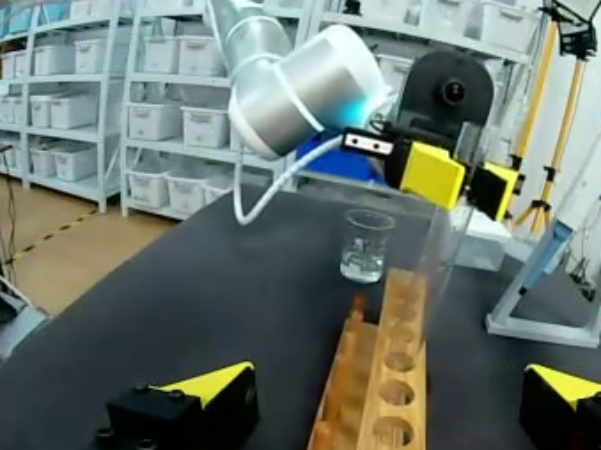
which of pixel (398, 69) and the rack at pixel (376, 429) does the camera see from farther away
pixel (398, 69)
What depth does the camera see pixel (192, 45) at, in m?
1.988m
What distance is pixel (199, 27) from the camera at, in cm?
240.1cm
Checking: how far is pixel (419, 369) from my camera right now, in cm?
21.6cm
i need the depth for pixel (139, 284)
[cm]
42.9cm
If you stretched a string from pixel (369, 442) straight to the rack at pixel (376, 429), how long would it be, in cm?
1.3cm
